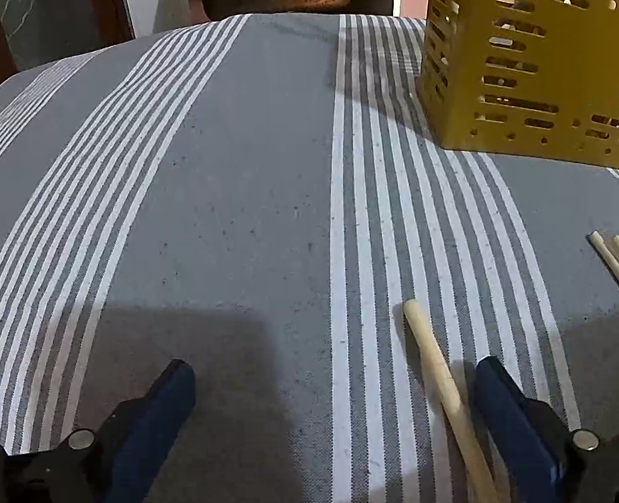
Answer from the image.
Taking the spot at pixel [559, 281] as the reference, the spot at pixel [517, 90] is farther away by 2.6 centimeters.
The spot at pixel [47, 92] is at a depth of 28.1 centimeters.
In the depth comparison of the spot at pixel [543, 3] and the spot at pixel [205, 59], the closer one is the spot at pixel [543, 3].
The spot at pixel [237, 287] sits 13.6 centimeters from the camera.
